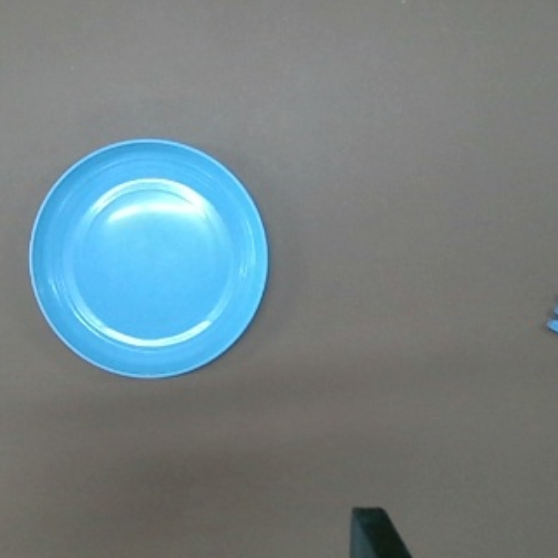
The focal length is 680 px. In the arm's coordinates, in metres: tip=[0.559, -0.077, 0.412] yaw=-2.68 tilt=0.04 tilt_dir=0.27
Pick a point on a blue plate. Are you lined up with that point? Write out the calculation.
Blue plate: pixel (150, 256)
Where the gripper would land: (203, 302)
Offset right in the picture ≈ -0.044 m
Offset up in the picture ≈ 0.040 m
Picture right, in the arm's axes = (cos(yaw), sin(yaw)) = (cos(-2.68), sin(-2.68)) = (-0.895, -0.445)
Picture up, in the arm's axes = (-sin(yaw), cos(yaw)) = (0.445, -0.895)
Move = offset right × picture right + offset up × picture up = -0.044 × (-0.895, -0.445) + 0.040 × (0.445, -0.895) = (0.057, -0.016) m
Target = tip + move = (0.559, -0.077) + (0.057, -0.016) = (0.616, -0.093) m
Length of the move = √(0.057² + (-0.016)²) = 0.059 m
Lined up (within 0.02 m)? 0.059 ≥ 0.02, so no
